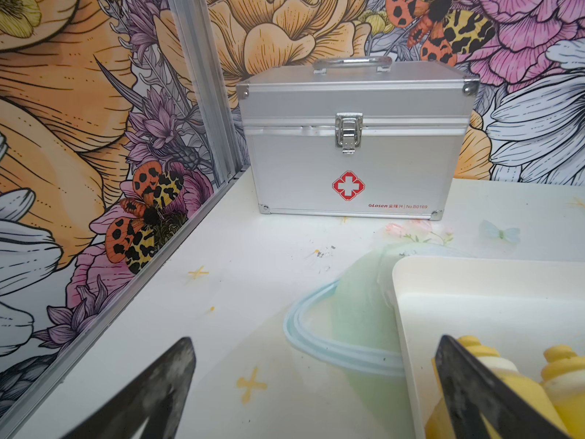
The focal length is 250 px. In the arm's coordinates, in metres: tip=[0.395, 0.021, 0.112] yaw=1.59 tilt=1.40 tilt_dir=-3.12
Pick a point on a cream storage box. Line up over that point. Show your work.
Cream storage box: at (468, 288)
Spot straight below the gripper: (326, 438)
Gap right in the image ≈ 0.140 m
Gap up in the image ≈ 0.102 m
Image right, in the arm's axes = (cos(yaw), sin(yaw)) = (cos(1.59), sin(1.59)) = (-0.019, 1.000)
Image up, in the arm's axes = (-sin(yaw), cos(yaw)) = (-1.000, -0.019)
Move = gap right * image right + gap up * image up = 0.140 * (-0.019, 1.000) + 0.102 * (-1.000, -0.019) = (-0.105, 0.138) m
New position = tip + move = (0.395, 0.021) + (-0.105, 0.138) = (0.290, 0.159) m
Distance to move = sqrt((-0.105)^2 + 0.138^2) = 0.173 m
Lined up to begin with (within 0.02 m)? 0.173 >= 0.02, so no
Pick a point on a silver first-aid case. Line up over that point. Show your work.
Silver first-aid case: at (355, 151)
Spot straight below the gripper: (326, 438)
Gap right in the image ≈ 0.041 m
Gap up in the image ≈ 0.222 m
Image right, in the arm's axes = (cos(yaw), sin(yaw)) = (cos(1.59), sin(1.59)) = (-0.019, 1.000)
Image up, in the arm's axes = (-sin(yaw), cos(yaw)) = (-1.000, -0.019)
Move = gap right * image right + gap up * image up = 0.041 * (-0.019, 1.000) + 0.222 * (-1.000, -0.019) = (-0.223, 0.037) m
New position = tip + move = (0.395, 0.021) + (-0.223, 0.037) = (0.172, 0.058) m
Distance to move = sqrt((-0.223)^2 + 0.037^2) = 0.226 m
Lined up to begin with (within 0.02 m)? 0.226 >= 0.02, so no
